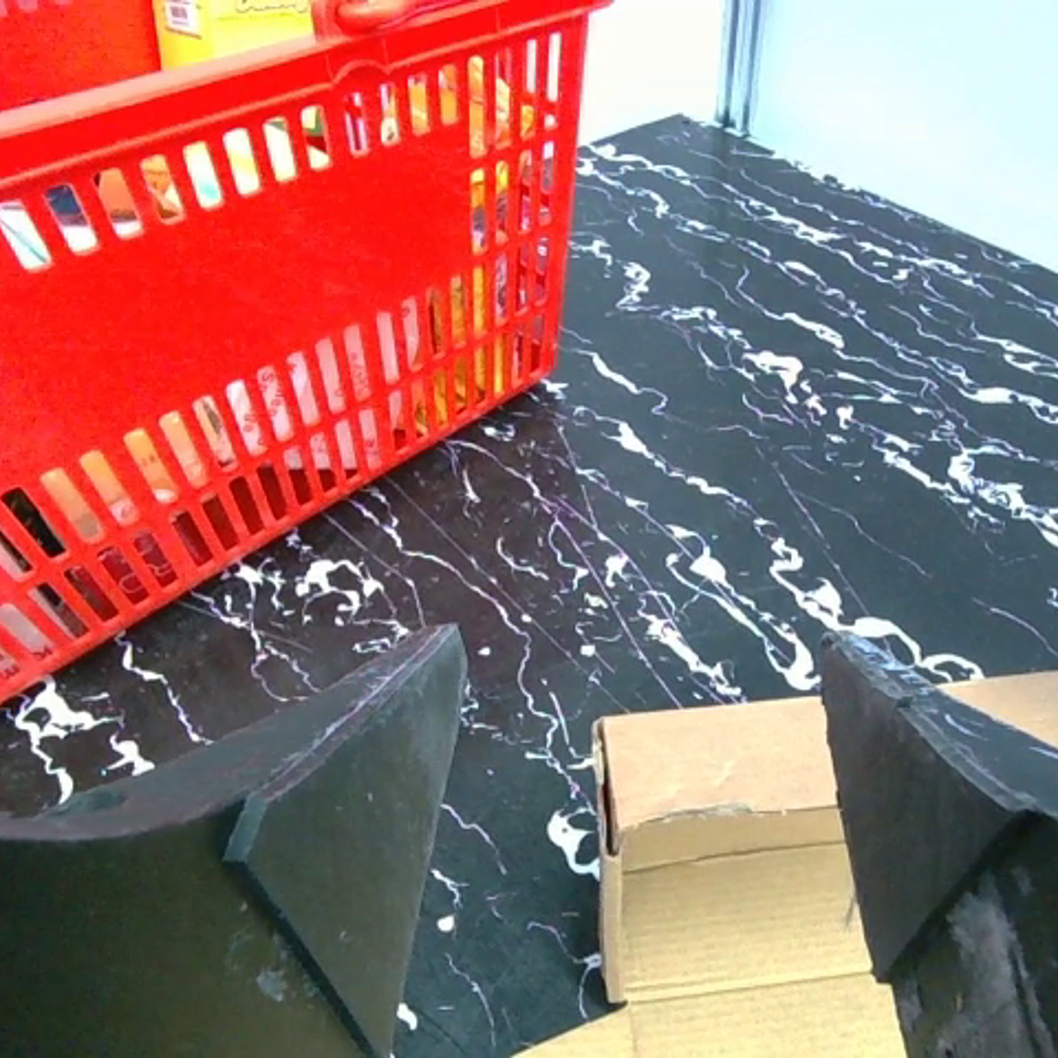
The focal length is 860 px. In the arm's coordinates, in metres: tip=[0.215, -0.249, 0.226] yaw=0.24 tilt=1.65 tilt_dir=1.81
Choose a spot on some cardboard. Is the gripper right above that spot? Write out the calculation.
Cardboard: at (730, 926)
Spot straight below the gripper: (629, 1018)
Offset right in the picture ≈ 0.037 m
Offset up in the picture ≈ 0.032 m
Picture right, in the arm's axes = (cos(yaw), sin(yaw)) = (cos(0.24), sin(0.24)) = (0.971, 0.238)
Picture up, in the arm's axes = (-sin(yaw), cos(yaw)) = (-0.238, 0.971)
Move = offset right * picture right + offset up * picture up = 0.037 * (0.971, 0.238) + 0.032 * (-0.238, 0.971) = (0.028, 0.040) m
Goal = tip + move = (0.215, -0.249) + (0.028, 0.040) = (0.243, -0.209) m
Distance to move = sqrt(0.028^2 + 0.040^2) = 0.049 m
Lined up (within 0.02 m)? 0.049 >= 0.02, so no
